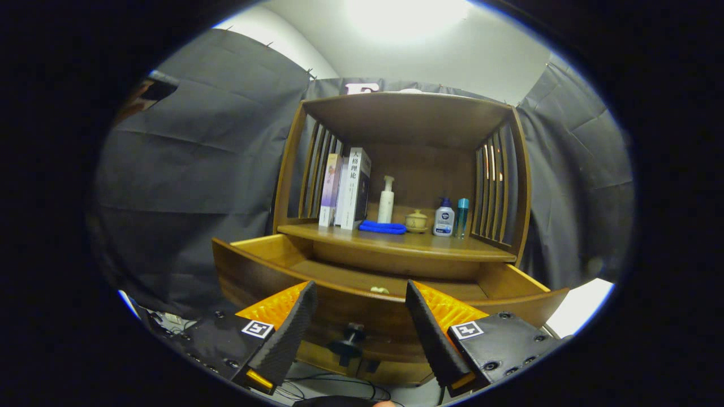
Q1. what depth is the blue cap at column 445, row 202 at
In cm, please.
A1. Its depth is about 55.3 cm.

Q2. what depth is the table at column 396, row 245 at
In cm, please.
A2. Its depth is about 37.1 cm.

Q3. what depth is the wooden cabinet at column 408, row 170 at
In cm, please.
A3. Its depth is about 67.6 cm.

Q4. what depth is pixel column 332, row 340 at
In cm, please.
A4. Its depth is about 18.4 cm.

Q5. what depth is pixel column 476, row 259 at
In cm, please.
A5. Its depth is about 29.5 cm.

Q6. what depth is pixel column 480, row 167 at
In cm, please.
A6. Its depth is about 55.2 cm.

